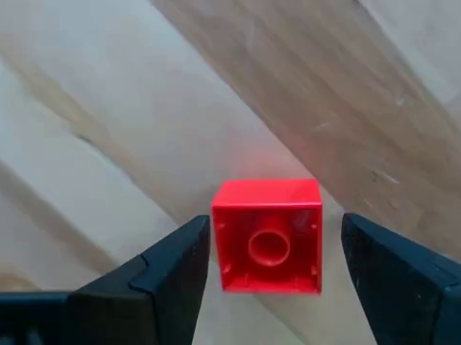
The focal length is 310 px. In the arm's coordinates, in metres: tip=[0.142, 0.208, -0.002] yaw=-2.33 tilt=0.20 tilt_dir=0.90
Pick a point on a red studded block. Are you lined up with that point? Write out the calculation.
Red studded block: pixel (266, 210)
Going straight down, the gripper lands at: (280, 226)
Gap right in the picture ≈ -0.004 m
Gap up in the picture ≈ 0.013 m
Picture right, in the arm's axes = (cos(yaw), sin(yaw)) = (cos(-2.33), sin(-2.33)) = (-0.688, -0.725)
Picture up, in the arm's axes = (-sin(yaw), cos(yaw)) = (0.725, -0.688)
Move = gap right * picture right + gap up * picture up = -0.004 * (-0.688, -0.725) + 0.013 * (0.725, -0.688) = (0.012, -0.006) m
New position = tip + move = (0.142, 0.208) + (0.012, -0.006) = (0.154, 0.202) m
Distance to move = sqrt(0.012^2 + (-0.006)^2) = 0.013 m
Lined up (within 0.02 m)? 0.013 < 0.02, so yes
